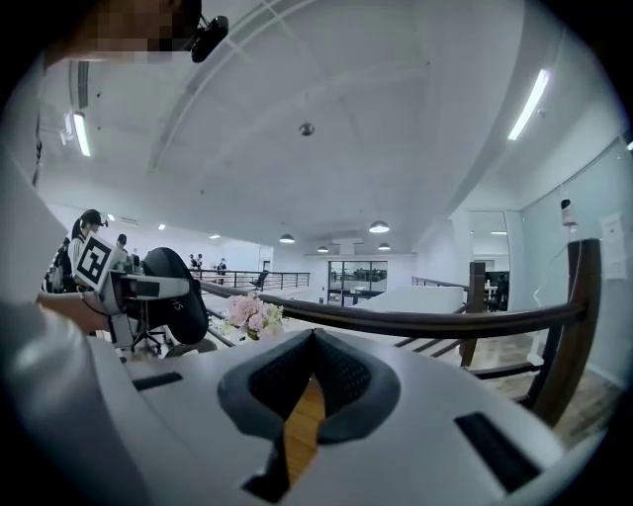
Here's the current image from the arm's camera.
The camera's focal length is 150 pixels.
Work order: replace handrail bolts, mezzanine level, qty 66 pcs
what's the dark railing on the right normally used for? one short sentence It keeps people from falling over an edge and gives them something to hold.
Using depth, how far is the spot at (319, 121) from the spot at (188, 321)? Roughly is fine. Spell it out. Nine feet
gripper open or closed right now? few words Closed, fingertips touching
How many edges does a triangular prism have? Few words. Nine edges
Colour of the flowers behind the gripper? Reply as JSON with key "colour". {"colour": "pink"}
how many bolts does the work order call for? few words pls 66 pcs
